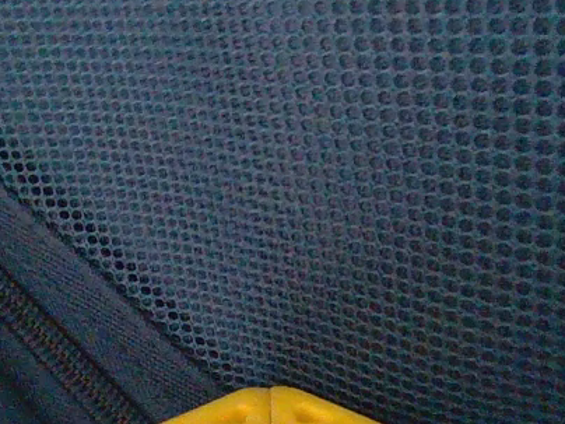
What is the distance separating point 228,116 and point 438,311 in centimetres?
4.6

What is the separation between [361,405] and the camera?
3.71 inches

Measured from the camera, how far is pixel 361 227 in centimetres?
8.6

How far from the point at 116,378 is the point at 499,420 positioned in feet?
0.26

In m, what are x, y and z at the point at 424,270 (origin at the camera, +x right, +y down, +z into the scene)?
(0.022, 0.009, 0.084)

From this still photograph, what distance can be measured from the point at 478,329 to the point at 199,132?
0.181 feet

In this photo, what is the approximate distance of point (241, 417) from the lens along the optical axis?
8.1 centimetres

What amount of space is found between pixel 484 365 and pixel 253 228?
1.67 inches

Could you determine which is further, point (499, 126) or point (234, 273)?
point (234, 273)

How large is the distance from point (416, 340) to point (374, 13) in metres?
0.05

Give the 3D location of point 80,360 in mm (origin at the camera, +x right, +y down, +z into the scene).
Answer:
(-47, 34, 126)

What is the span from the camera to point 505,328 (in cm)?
8.0

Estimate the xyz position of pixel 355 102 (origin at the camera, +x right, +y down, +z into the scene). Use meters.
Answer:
(0.011, -0.016, 0.082)

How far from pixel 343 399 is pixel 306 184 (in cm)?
3.8

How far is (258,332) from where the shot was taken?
9.8cm

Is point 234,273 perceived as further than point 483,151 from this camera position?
Yes

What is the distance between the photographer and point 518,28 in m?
0.07

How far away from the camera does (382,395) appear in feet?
0.30

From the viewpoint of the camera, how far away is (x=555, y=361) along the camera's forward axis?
0.08 metres

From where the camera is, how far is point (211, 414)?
80 mm
